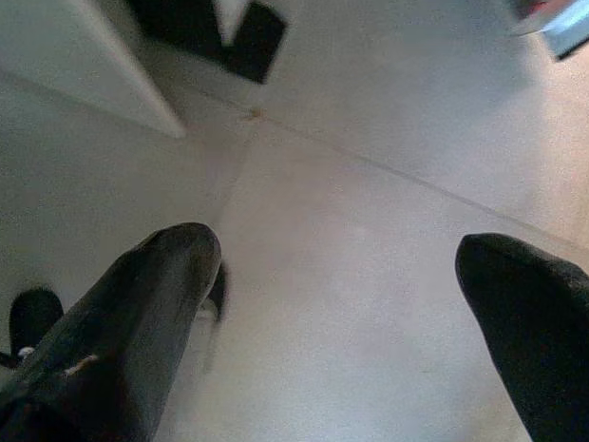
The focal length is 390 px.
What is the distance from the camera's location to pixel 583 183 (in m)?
0.654

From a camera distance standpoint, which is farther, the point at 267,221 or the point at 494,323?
the point at 267,221

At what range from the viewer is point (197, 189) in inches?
23.53

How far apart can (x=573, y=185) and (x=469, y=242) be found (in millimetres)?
710

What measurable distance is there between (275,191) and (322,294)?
0.179 m

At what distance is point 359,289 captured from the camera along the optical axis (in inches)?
24.20

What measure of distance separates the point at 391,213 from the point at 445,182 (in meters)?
0.106

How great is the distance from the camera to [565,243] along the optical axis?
2.112 feet

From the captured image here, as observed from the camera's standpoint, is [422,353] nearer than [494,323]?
No

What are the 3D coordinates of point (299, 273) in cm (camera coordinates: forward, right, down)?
(60.9, 0.8, 8.2)

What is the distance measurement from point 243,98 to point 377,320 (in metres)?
0.413

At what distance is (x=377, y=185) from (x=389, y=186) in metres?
0.021

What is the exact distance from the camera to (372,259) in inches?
24.42

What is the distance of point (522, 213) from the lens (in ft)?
2.108

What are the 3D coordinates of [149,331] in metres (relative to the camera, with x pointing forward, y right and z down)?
(0.065, -0.024, 0.019)

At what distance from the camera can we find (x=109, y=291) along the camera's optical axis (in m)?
0.066

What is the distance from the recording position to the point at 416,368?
24.23 inches

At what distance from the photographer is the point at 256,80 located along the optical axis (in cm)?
61.3

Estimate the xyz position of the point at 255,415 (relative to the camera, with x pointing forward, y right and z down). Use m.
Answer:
(0.591, -0.060, 0.298)

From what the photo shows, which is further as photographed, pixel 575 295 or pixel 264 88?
pixel 264 88

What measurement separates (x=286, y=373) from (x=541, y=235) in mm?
480
